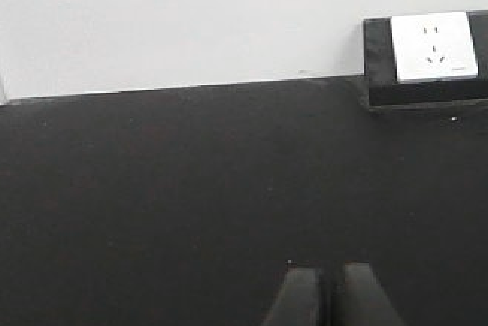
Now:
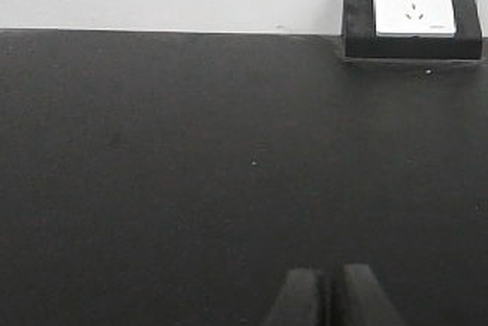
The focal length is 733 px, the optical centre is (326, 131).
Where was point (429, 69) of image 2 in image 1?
[453, 115]
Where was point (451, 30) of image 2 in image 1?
[473, 71]
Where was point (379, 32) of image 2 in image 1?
[401, 79]
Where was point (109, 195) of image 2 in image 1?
[153, 313]
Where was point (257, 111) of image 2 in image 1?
[287, 187]
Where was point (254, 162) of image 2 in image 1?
[288, 257]
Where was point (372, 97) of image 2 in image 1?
[398, 159]
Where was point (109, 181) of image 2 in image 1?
[152, 295]
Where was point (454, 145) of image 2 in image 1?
[483, 218]
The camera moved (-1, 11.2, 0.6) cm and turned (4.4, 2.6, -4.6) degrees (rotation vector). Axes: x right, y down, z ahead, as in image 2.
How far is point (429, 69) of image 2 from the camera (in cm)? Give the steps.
Same point in image 1: (453, 115)
Lens distortion: small
With the camera's turn undone = (453, 115) rotated by (-4.4, -2.6, 4.6) degrees = (418, 180)
Shift in y = 180 - 69 = 111 px
Pixels from centre = 180 - 131 = 49 px
Depth = (focal length * move down - pixels from centre * move ahead) / shift = (733 * 11.2 - 49 * 0.6) / 111 = (8209.6 - 29.4) / 111 = 8180.2 / 111 = 73.7 cm
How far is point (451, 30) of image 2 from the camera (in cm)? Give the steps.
Same point in image 1: (473, 71)
Lens distortion: small
With the camera's turn undone = (473, 71) rotated by (-4.4, -2.6, 4.6) degrees = (440, 138)
Shift in y = 138 - 30 = 108 px
Pixels from centre = 138 - 131 = 7 px
Depth = (focal length * move down - pixels from centre * move ahead) / shift = (733 * 11.2 - 7 * 0.6) / 108 = (8209.6 - 4.2) / 108 = 8205.4 / 108 = 76.0 cm
